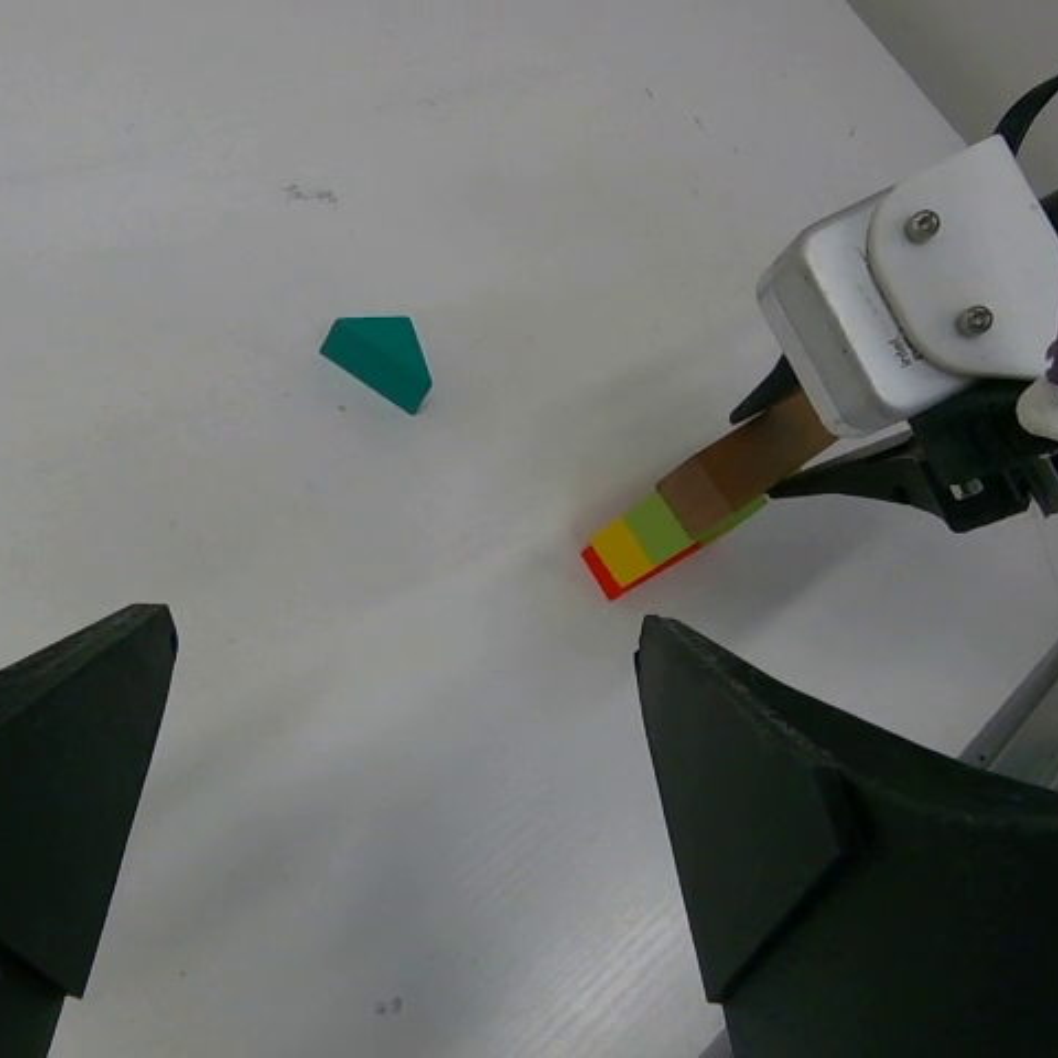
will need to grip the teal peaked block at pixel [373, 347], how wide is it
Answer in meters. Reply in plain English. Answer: The teal peaked block at pixel [373, 347] is approximately 0.031 m in width.
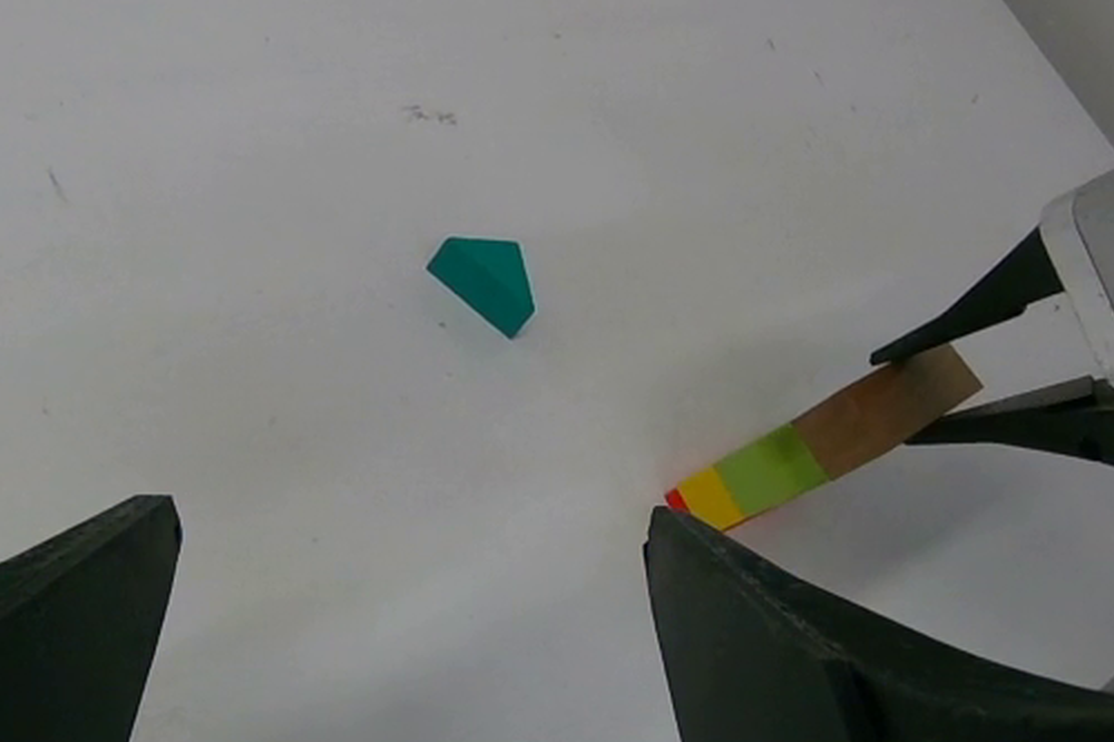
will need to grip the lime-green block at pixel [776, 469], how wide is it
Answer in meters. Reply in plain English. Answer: The lime-green block at pixel [776, 469] is approximately 0.024 m in width.
